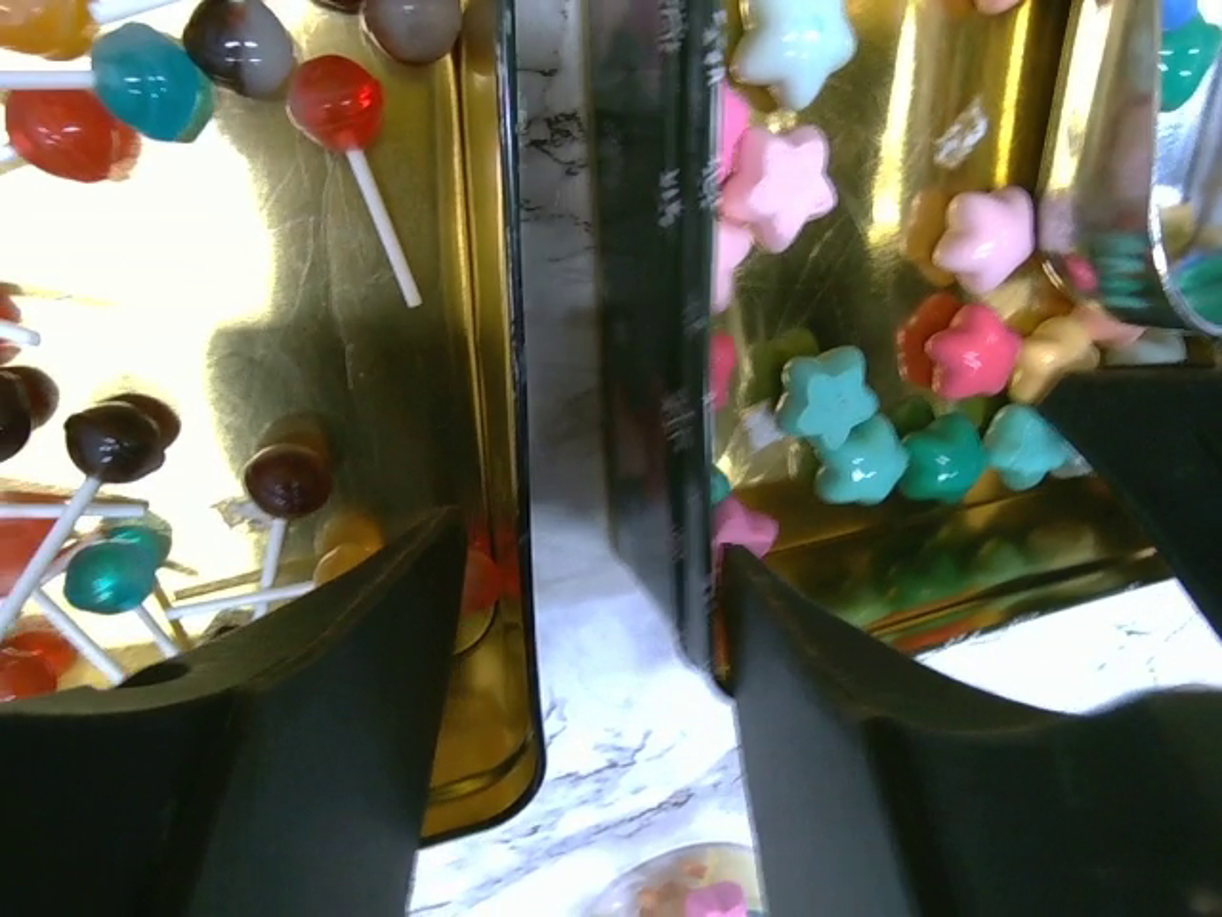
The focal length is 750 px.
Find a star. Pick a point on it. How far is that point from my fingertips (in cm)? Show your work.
Where the fingertips would meet: at (584, 562), depth ≈ 14.9 cm
Star: at (778, 190), depth ≈ 14.8 cm
Ahead = object depth − fingertip depth = 14.8 − 14.9 = -0.1 cm
Right of the fingertips ≈ 3.8 cm
Down from the fingertips ≈ -7.4 cm
Straight-line distance = √(ahead² + right² + down²) = √((-0.1)² + 3.8² + (-7.4)²) = 8.3 cm
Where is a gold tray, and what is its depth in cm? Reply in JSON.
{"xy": [218, 281], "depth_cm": 13.2}
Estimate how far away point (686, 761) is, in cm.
22.0
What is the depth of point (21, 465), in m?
0.133
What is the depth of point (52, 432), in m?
0.134
